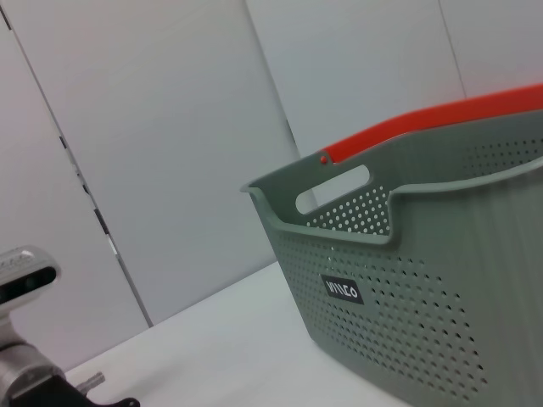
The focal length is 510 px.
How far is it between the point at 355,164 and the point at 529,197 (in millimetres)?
373

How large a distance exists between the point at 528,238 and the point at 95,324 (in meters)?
0.707

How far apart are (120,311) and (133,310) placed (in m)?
0.020

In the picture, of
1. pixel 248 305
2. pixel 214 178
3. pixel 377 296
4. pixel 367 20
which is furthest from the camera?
pixel 214 178

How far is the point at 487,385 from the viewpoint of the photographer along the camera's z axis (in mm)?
330

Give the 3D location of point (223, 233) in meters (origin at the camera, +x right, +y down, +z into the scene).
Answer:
(-0.093, 0.049, 0.895)

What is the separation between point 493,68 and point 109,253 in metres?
0.609

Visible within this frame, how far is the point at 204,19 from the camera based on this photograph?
34.19 inches

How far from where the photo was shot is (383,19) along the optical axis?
25.39 inches

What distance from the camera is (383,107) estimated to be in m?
0.712

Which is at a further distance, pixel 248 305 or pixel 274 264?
pixel 274 264

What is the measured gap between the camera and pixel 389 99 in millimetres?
696

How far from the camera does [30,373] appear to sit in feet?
1.437

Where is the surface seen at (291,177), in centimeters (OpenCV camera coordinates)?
(1.8, -3.3, 60.6)

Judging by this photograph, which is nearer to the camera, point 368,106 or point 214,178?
point 368,106

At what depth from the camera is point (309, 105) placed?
85.9 centimetres

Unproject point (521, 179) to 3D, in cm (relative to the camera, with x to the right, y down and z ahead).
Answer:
(12.5, -1.4, 26.6)

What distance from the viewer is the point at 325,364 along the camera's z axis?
1.775 ft

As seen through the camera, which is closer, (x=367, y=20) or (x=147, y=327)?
(x=367, y=20)

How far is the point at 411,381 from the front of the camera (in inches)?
15.98

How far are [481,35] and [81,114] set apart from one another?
579 mm

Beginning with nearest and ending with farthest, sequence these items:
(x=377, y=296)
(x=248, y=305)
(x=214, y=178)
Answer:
(x=377, y=296) < (x=248, y=305) < (x=214, y=178)

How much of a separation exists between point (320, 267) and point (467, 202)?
199mm
